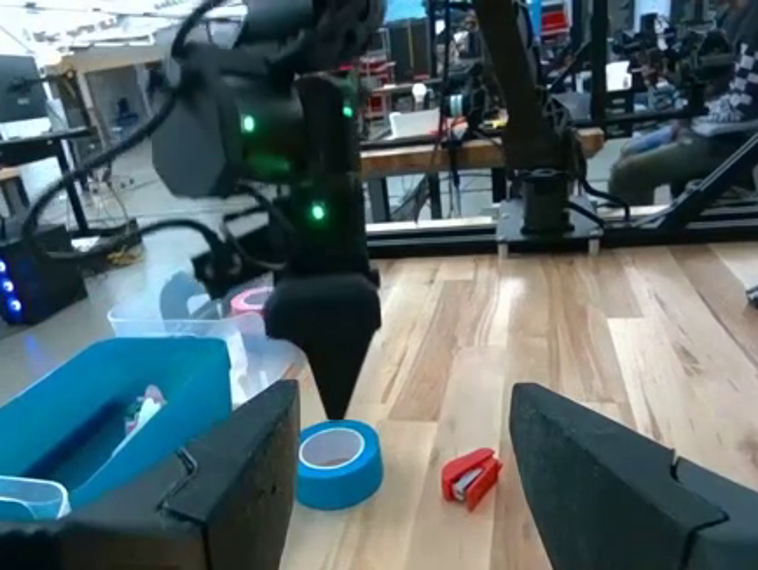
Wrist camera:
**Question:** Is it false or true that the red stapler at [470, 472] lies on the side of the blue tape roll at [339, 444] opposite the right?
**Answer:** false

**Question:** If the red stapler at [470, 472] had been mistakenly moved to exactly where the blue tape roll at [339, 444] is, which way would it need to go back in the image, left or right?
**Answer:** right

